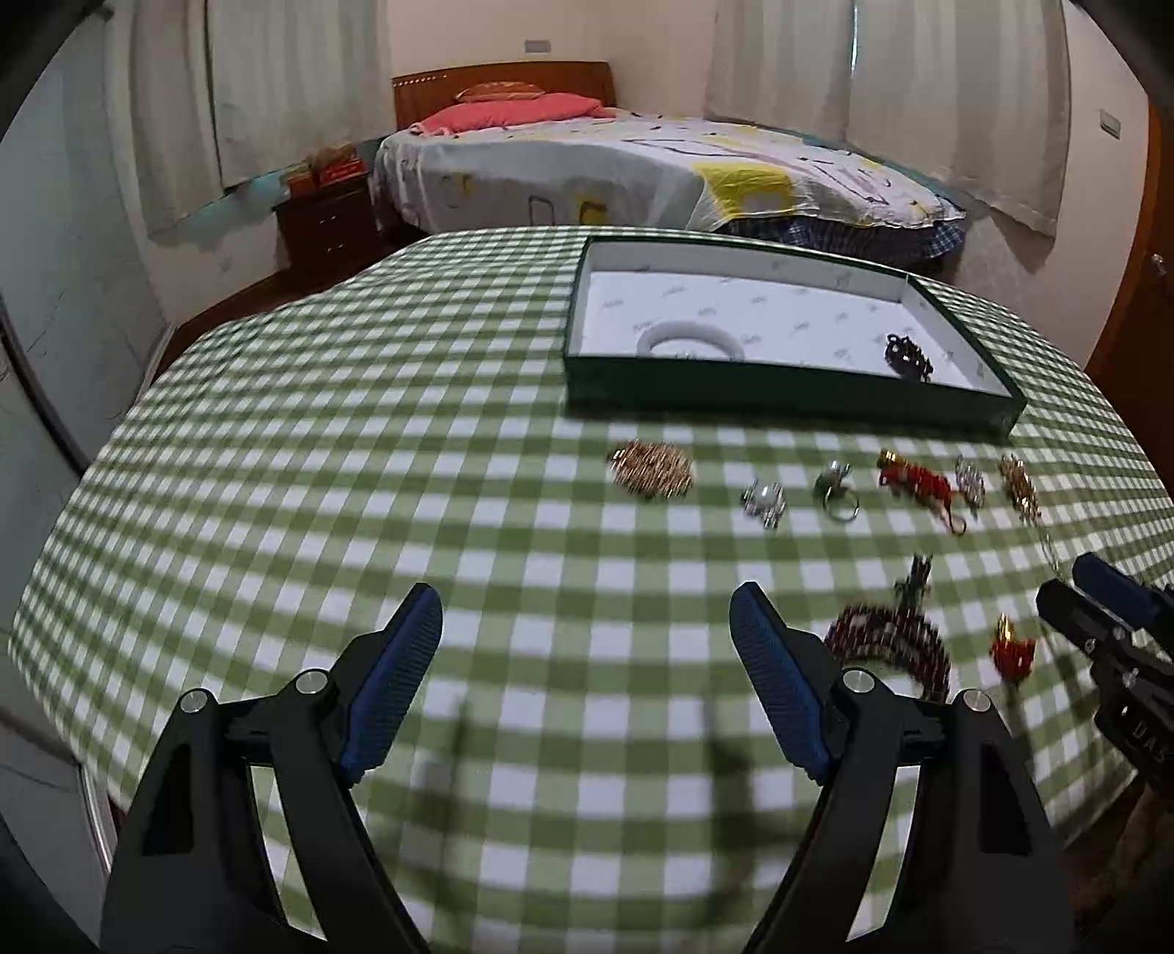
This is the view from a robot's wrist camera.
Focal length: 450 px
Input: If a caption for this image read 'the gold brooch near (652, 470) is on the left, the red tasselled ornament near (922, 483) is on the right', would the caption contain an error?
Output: no
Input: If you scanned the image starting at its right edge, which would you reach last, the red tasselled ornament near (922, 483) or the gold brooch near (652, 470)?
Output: the gold brooch
